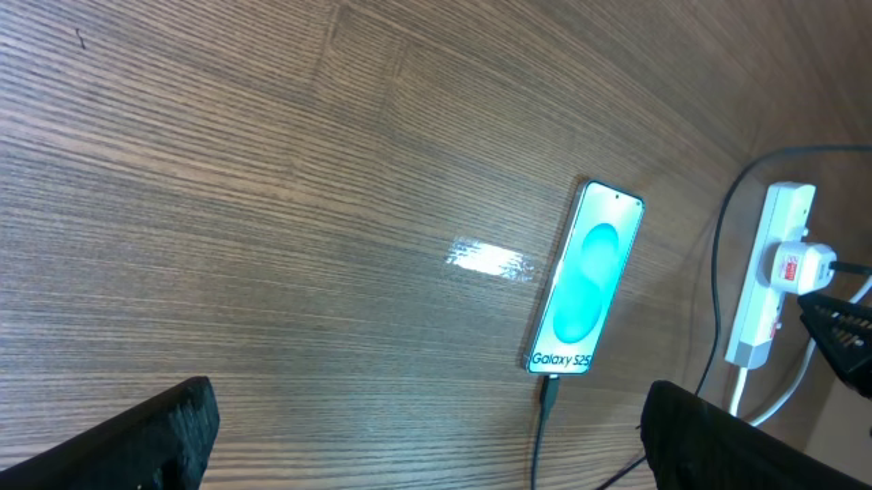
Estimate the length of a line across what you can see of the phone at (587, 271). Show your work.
Real span ~ 14.4 cm
Opposite edges: (553, 374), (615, 188)
Span in the image = sqrt((615 - 553)**2 + (374 - 188)**2) = 196 px
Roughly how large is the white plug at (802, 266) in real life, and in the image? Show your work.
Real span ~ 5.0 cm
Opposite edges: (798, 294), (806, 243)
Span in the image = sqrt((806 - 798)**2 + (294 - 243)**2) = 52 px
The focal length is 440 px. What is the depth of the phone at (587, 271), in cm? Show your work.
Depth = focal length * real span / span in the image = 440 * 14.4 / 196 = 32.3 cm
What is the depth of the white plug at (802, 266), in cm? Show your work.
Depth = focal length * real span / span in the image = 440 * 5.0 / 52 = 42.3 cm
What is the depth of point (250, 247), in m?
0.21
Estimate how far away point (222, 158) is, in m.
0.19
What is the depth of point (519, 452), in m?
0.35
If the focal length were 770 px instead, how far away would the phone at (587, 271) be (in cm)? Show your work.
Depth = focal length * real span / span in the image = 770 * 14.4 / 196 = 56.6 cm
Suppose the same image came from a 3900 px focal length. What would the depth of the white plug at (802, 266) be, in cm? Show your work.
Depth = focal length * real span / span in the image = 3900 * 5.0 / 52 = 375.0 cm
